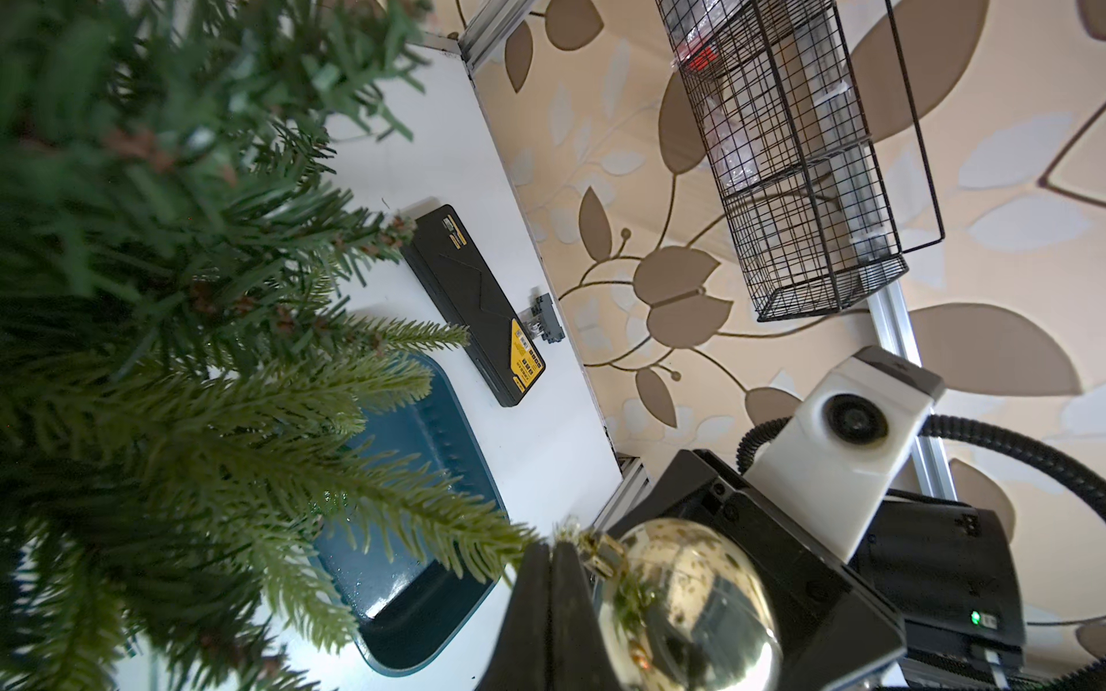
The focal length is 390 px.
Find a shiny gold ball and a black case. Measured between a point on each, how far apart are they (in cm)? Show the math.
Shiny gold ball: at (685, 612), depth: about 11.4 cm
Black case: at (443, 257), depth: about 47.0 cm
Gap across the image: about 24.4 cm
Depth gap = 47.0 - 11.4 = 35.6 cm
Distance = sqrt(gap across the image^2 + depth gap^2) = sqrt(24.4^2 + 35.6^2) = 43.2 cm
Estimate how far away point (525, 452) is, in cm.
53.2
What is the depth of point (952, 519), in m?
0.209
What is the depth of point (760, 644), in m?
0.112
